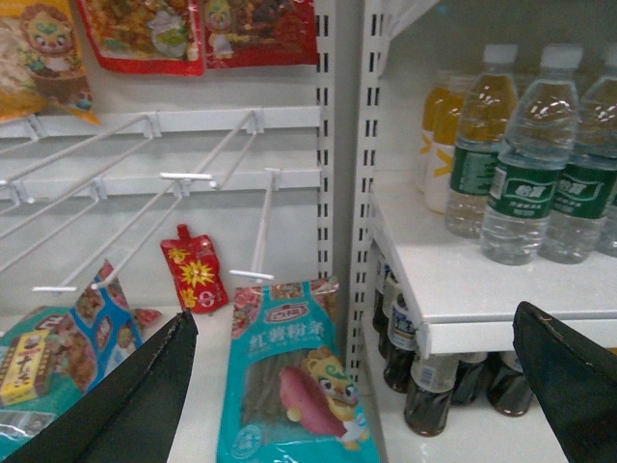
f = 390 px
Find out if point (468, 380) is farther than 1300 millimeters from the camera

No.

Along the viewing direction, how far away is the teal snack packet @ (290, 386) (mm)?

523

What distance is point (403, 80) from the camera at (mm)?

574

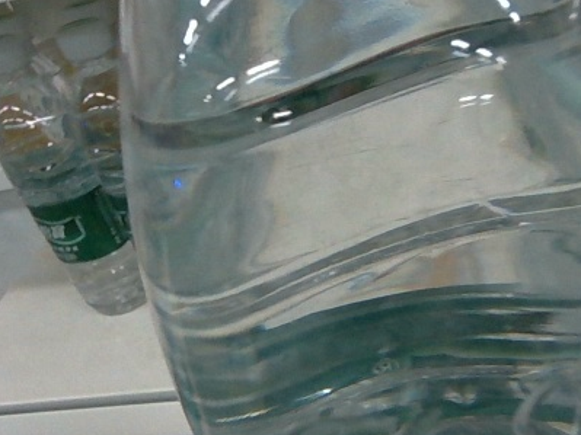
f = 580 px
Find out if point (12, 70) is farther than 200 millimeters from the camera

Yes.

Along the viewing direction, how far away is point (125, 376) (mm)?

436

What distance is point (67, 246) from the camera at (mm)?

450

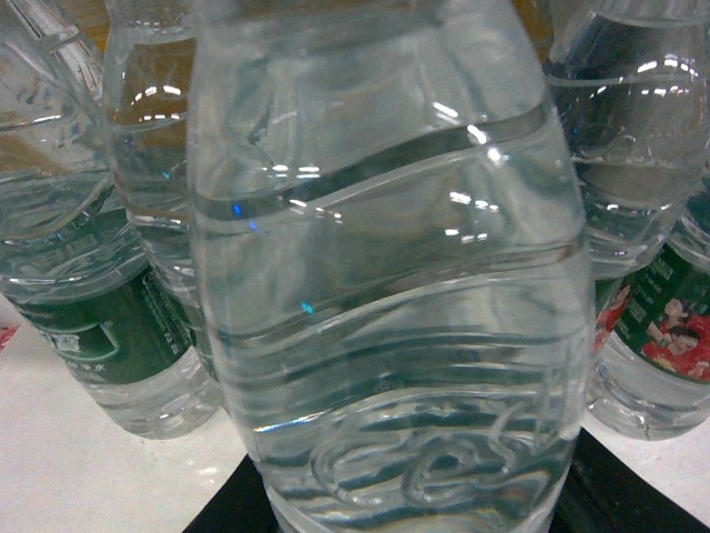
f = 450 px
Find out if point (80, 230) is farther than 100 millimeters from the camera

Yes.

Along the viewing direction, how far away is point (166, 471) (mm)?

228

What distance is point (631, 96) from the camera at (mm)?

126

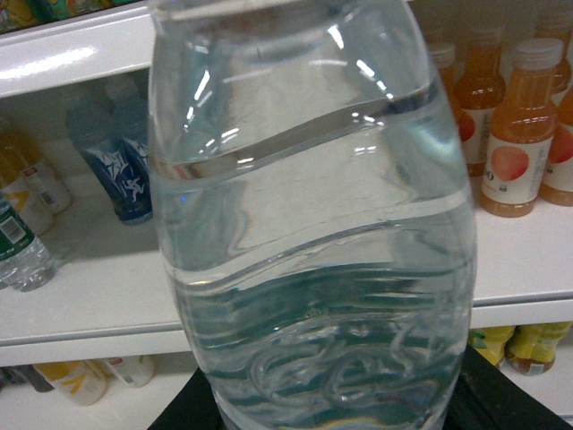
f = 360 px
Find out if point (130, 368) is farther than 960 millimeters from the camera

No.

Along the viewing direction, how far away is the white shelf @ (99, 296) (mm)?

462

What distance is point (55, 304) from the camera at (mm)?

468

